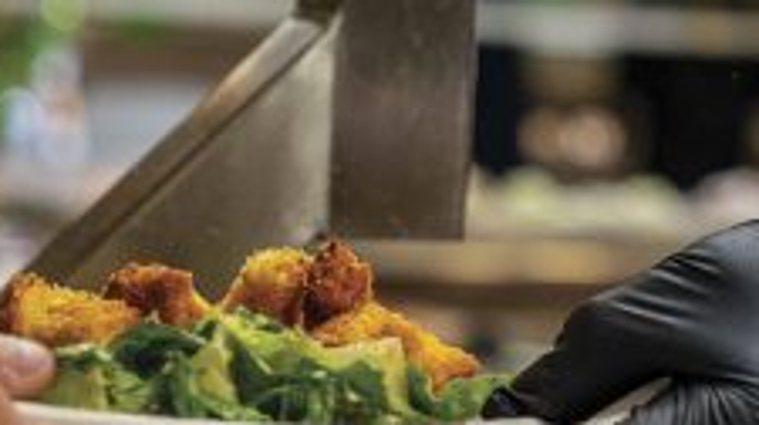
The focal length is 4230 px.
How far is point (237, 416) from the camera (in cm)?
110.9
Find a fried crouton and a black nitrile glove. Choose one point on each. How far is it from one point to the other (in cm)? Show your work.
Fried crouton: pixel (406, 335), depth ≈ 118.5 cm
Black nitrile glove: pixel (726, 423), depth ≈ 116.4 cm
Gap across the image ≈ 9.3 cm
Depth gap = 118.5 - 116.4 = 2.1 cm
Straight-line distance = √(gap across the image² + depth gap²) = √(9.3² + 2.1²) = 9.5 cm
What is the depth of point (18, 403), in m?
1.100
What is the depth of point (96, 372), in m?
1.115
